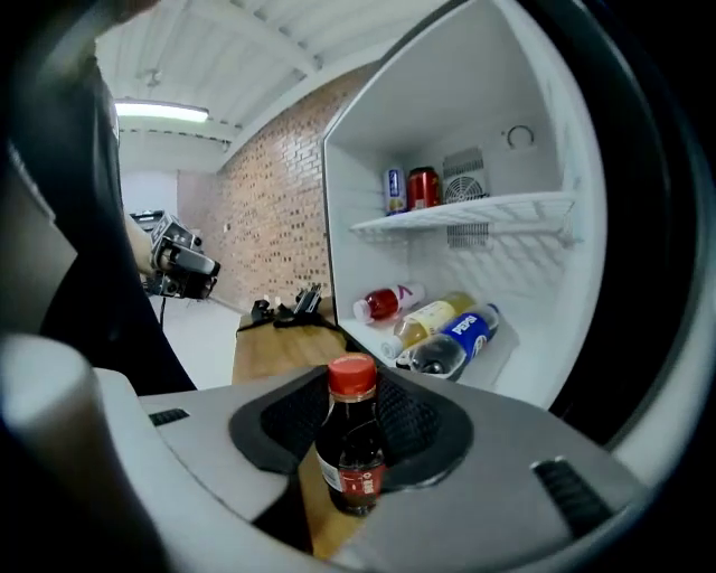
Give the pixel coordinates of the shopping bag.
I don't see the shopping bag anywhere in the frame.

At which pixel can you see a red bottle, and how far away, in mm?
(x=386, y=303), 351 mm

